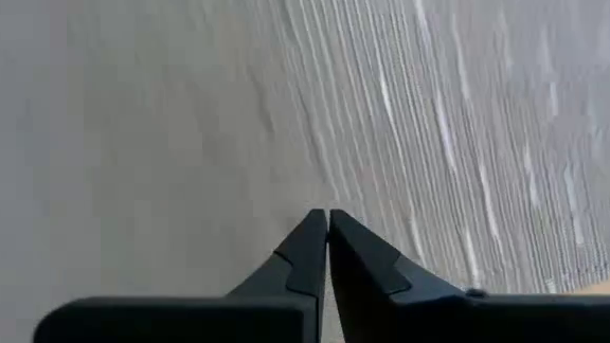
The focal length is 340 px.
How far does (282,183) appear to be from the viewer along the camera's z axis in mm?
137

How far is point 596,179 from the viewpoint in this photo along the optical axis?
0.500 ft

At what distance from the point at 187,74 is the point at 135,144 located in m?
0.033

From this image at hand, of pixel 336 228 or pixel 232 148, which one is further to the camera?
pixel 232 148

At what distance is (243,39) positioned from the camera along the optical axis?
134mm

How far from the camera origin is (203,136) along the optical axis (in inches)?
5.24

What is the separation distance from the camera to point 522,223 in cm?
14.9

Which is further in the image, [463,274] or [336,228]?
[463,274]

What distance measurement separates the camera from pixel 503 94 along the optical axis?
14.6 cm

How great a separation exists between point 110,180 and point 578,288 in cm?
20.2

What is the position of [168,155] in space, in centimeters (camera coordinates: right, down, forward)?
(-5.2, -0.6, 13.2)

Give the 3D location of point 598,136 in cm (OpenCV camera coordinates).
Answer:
(13.1, -1.6, 15.2)

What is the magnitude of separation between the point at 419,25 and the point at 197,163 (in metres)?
0.106

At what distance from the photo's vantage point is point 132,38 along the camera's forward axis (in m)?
0.130

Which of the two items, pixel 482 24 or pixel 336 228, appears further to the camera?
pixel 482 24

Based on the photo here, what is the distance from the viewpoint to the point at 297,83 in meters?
0.136

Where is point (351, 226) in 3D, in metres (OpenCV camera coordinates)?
(0.012, 0.014, 0.091)

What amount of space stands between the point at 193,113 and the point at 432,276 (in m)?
0.104

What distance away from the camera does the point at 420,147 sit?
143 millimetres

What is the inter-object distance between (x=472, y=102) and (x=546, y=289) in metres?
0.089

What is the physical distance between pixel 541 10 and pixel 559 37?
0.014 metres
